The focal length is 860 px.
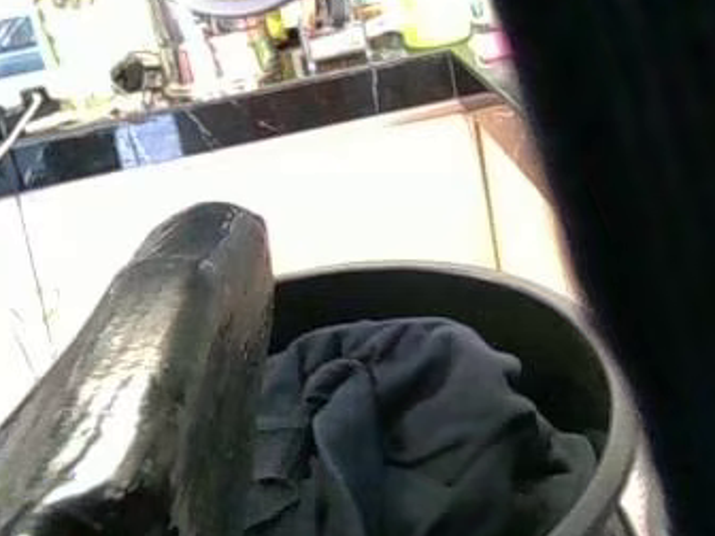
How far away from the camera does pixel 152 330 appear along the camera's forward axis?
2.70 inches

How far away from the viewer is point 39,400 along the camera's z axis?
0.066 m

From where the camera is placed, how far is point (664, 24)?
0.045 metres

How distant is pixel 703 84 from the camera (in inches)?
1.88

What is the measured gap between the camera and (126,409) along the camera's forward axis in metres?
0.064

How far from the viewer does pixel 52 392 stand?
0.066 meters

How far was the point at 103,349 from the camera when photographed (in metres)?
0.068

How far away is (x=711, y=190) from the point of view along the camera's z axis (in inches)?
2.18
